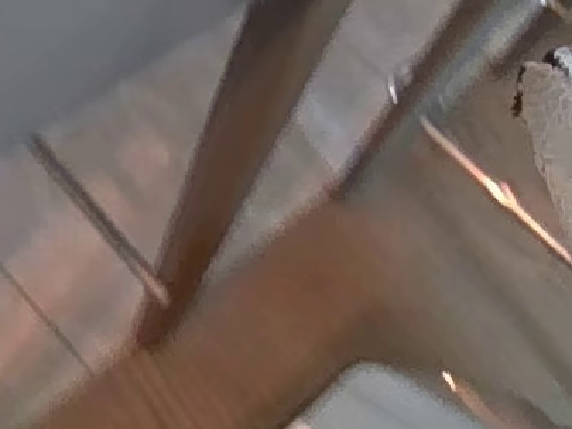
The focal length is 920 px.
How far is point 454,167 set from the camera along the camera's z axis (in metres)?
1.260

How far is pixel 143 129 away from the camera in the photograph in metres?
1.094

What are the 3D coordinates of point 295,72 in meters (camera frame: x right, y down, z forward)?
(0.004, -0.089, 0.587)

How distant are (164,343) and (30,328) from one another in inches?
5.37

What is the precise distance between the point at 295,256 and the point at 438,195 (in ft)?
0.789

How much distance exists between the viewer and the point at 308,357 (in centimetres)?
100.0

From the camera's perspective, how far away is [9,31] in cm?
27.2

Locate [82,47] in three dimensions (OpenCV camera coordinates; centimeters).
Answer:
(-7.3, -6.0, 32.4)

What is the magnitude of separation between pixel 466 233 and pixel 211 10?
839mm

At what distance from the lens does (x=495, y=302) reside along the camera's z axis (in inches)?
45.22

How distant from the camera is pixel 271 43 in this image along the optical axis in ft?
1.821

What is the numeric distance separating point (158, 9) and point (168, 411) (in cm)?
61.6

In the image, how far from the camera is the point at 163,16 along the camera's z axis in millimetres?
359

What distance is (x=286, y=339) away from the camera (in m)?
1.003

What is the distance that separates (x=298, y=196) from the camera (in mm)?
1127

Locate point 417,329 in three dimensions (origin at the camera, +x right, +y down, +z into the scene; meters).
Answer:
(0.137, 0.124, 1.080)
